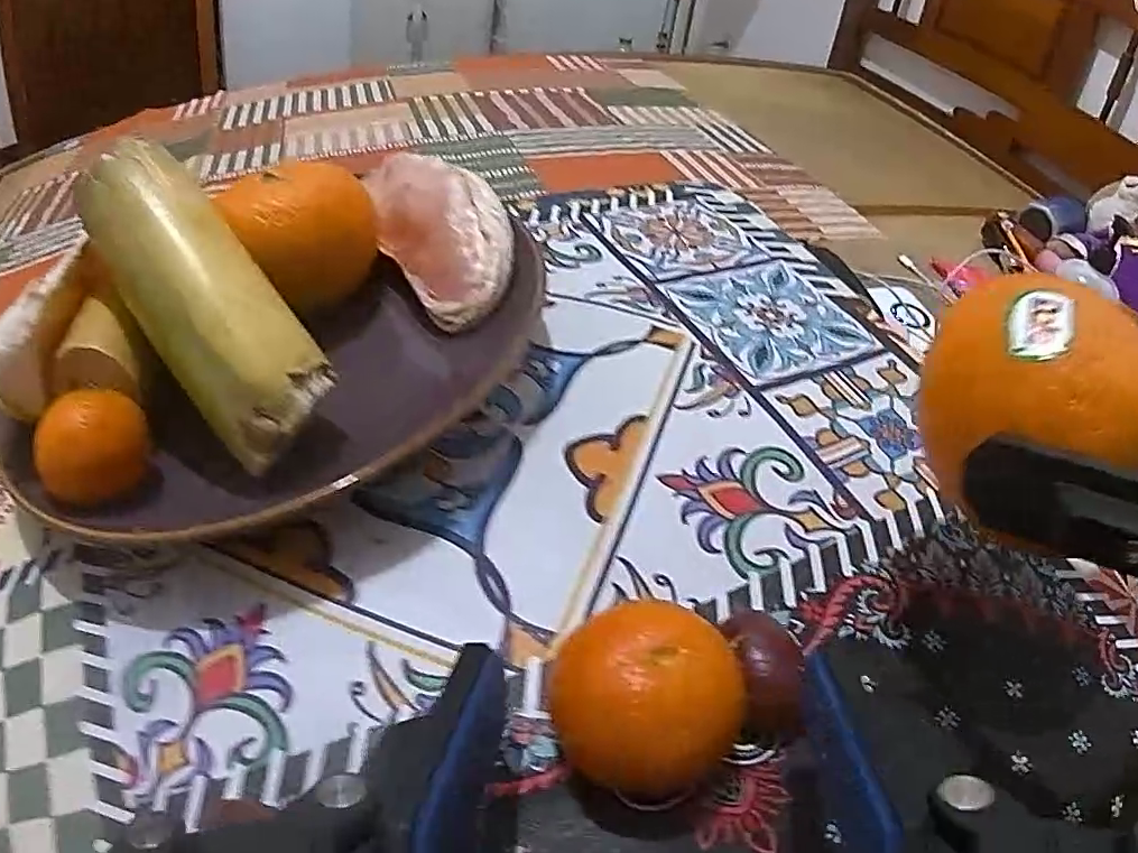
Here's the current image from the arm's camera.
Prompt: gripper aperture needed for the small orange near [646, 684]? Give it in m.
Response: Around 0.03 metres

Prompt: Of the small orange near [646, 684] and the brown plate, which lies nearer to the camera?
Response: The small orange

